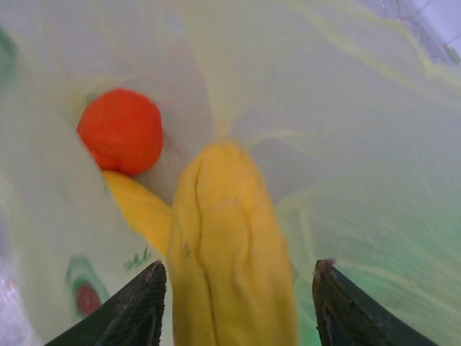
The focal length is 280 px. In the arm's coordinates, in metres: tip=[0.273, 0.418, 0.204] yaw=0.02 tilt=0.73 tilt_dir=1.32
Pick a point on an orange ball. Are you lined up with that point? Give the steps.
Orange ball: pixel (121, 131)
Spot straight below the gripper: (193, 254)
Error right in the picture ~ -0.067 m
Error up in the picture ~ 0.100 m
Picture right, in the arm's axes = (cos(yaw), sin(yaw)) = (cos(0.02), sin(0.02)) = (1.000, 0.020)
Picture up, in the arm's axes = (-sin(yaw), cos(yaw)) = (-0.020, 1.000)
Move = error right * picture right + error up * picture up = -0.067 * (1.000, 0.020) + 0.100 * (-0.020, 1.000) = (-0.069, 0.099) m
Target = tip + move = (0.273, 0.418) + (-0.069, 0.099) = (0.204, 0.517) m
Length of the move = sqrt((-0.069)**2 + 0.099**2) = 0.121 m
Lined up (within 0.02 m)? 0.121 >= 0.02, so no
